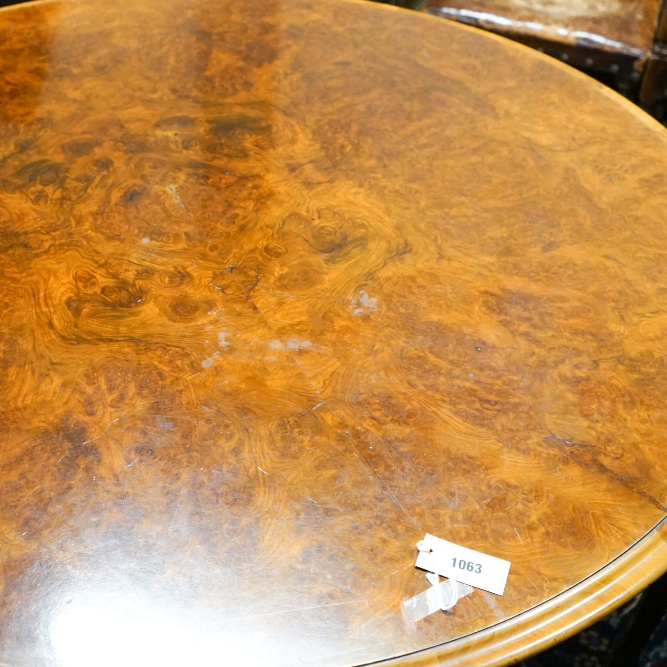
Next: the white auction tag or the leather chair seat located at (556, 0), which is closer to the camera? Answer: the white auction tag
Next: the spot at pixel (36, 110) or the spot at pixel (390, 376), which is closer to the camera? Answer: the spot at pixel (390, 376)
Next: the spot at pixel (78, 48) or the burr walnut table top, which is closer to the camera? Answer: the burr walnut table top
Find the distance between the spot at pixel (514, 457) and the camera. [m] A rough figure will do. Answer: Its depth is about 1.3 m.
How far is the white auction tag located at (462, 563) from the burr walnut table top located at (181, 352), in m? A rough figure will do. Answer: Roughly 0.4 m in a straight line.
